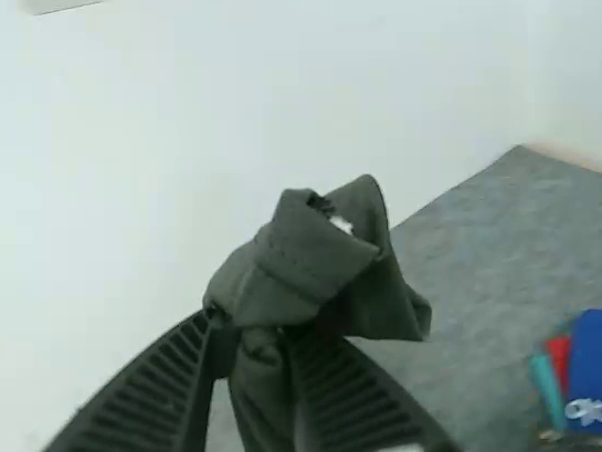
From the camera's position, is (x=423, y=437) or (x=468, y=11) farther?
(x=468, y=11)

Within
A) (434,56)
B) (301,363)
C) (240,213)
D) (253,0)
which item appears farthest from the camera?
(434,56)

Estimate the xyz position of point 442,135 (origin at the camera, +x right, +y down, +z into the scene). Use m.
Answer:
(0.182, -0.117, 0.653)

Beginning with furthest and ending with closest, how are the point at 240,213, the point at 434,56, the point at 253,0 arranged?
the point at 434,56
the point at 240,213
the point at 253,0

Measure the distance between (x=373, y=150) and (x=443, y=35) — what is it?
0.15 m

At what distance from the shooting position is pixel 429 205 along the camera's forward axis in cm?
65.4

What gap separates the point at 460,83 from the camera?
63.7cm

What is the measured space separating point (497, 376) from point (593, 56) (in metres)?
0.45

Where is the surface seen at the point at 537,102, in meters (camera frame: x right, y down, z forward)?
(0.335, -0.176, 0.729)

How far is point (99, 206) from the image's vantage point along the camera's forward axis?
16.76 inches

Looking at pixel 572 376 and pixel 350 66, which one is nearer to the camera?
pixel 572 376

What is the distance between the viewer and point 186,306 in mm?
520

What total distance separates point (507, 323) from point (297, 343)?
0.42 metres

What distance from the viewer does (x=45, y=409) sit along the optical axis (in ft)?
1.55

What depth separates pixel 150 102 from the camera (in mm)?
418

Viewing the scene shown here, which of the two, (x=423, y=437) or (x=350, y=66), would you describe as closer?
(x=423, y=437)

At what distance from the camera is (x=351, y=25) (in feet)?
1.67

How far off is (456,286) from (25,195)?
1.360ft

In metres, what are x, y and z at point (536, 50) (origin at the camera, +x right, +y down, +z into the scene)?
(0.317, -0.237, 0.691)

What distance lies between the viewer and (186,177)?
1.522 feet

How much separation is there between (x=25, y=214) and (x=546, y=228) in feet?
1.74

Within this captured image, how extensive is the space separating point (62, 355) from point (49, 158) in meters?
0.19

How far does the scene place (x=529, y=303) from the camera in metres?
0.50
